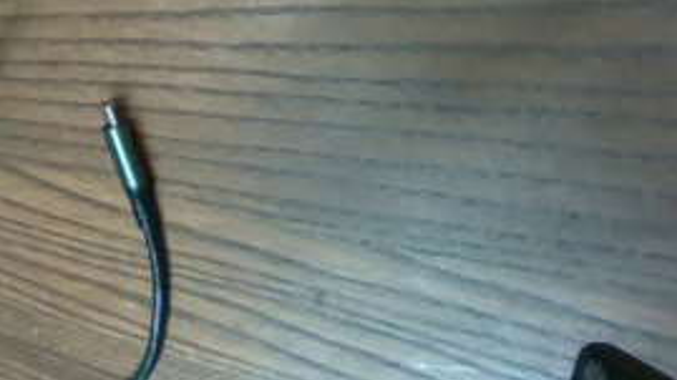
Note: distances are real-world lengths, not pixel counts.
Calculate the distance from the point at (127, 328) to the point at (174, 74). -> about 95 millimetres
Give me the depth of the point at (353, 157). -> about 236 millimetres
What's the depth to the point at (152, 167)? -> about 257 millimetres
